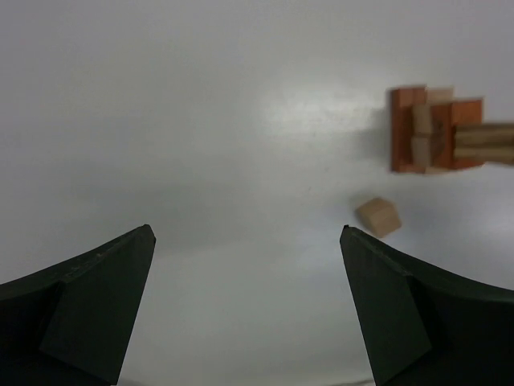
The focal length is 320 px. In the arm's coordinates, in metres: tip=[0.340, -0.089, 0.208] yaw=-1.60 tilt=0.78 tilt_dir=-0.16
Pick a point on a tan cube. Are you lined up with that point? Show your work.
Tan cube: at (379, 216)
Going straight down, the gripper lands at: (231, 193)
Gap right in the picture ≈ 0.155 m
Gap up in the picture ≈ -0.024 m
Picture right, in the arm's axes = (cos(yaw), sin(yaw)) = (cos(-1.60), sin(-1.60)) = (-0.029, -1.000)
Picture up, in the arm's axes = (-sin(yaw), cos(yaw)) = (1.000, -0.029)
Move = gap right × picture right + gap up × picture up = 0.155 × (-0.029, -1.000) + (-0.024) × (1.000, -0.029) = (-0.028, -0.154) m
Target = tip + move = (0.340, -0.089) + (-0.028, -0.154) = (0.312, -0.243) m
Length of the move = √((-0.028)² + (-0.154)²) = 0.157 m
Lined up (within 0.02 m)? 0.157 ≥ 0.02, so no
